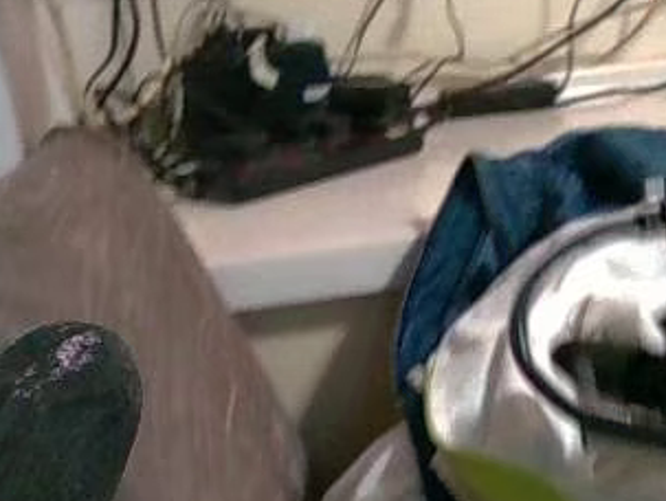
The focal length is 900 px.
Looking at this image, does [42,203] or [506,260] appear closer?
[42,203]

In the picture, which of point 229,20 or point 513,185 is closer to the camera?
point 513,185

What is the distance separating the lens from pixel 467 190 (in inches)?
21.42

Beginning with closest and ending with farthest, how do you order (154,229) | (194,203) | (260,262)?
(154,229)
(260,262)
(194,203)

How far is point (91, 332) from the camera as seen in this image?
0.09 metres

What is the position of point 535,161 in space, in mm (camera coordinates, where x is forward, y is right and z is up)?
(557, 125, 55)

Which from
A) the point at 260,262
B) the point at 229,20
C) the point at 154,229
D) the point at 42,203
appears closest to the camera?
the point at 42,203

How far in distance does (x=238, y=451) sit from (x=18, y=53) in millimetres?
264

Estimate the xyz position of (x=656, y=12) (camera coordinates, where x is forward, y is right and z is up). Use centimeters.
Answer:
(107.5, 38.6, 28.4)

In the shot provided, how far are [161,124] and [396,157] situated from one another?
0.770 ft

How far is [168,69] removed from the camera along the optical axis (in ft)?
2.85

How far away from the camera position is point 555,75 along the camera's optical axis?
3.569 ft

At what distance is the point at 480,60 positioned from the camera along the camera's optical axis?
1080 mm

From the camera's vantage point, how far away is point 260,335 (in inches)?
23.97

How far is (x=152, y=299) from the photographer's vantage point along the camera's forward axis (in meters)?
0.41

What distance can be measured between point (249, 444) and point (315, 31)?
2.232 feet

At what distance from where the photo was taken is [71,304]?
0.952 ft

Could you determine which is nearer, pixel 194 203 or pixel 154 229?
pixel 154 229

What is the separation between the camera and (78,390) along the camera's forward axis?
85 millimetres

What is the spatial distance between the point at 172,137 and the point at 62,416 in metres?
0.77

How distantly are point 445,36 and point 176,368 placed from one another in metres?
0.76

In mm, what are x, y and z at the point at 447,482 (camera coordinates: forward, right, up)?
(399, 51, -105)

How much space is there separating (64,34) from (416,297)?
0.35 meters
